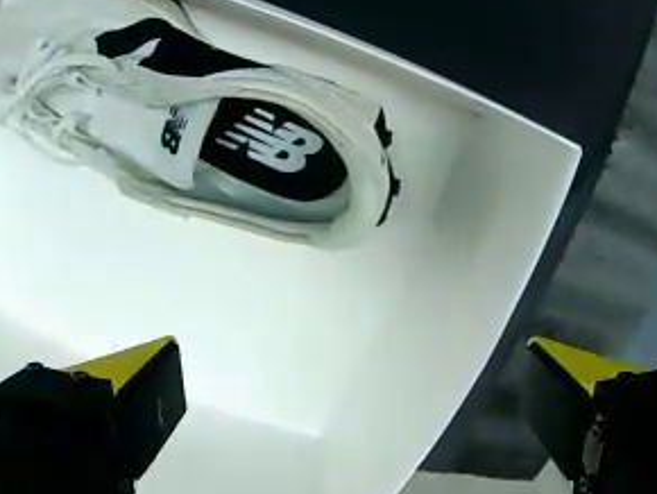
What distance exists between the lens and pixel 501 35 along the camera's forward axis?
28.7 centimetres

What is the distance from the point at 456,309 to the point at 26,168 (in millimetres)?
322

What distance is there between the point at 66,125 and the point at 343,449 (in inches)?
11.49

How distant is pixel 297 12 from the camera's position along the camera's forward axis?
28.3cm

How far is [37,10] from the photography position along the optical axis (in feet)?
0.767

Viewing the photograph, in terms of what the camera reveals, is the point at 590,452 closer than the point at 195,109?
Yes

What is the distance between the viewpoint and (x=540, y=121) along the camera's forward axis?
0.309m

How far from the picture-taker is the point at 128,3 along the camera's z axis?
0.248m

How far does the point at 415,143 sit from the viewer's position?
31.1 centimetres

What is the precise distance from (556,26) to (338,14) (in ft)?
0.512

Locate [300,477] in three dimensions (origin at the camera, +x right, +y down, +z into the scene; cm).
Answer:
(-2.4, 18.7, 35.6)

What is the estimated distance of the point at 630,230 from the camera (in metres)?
0.341

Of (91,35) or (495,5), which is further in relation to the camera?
(495,5)

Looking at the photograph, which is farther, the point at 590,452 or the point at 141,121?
the point at 141,121

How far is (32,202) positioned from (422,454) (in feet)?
1.065

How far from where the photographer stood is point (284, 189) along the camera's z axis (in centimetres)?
27.8

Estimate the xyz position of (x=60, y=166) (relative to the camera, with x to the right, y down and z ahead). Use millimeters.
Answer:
(-202, -52, 316)

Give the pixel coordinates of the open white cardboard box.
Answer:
[245, 10]
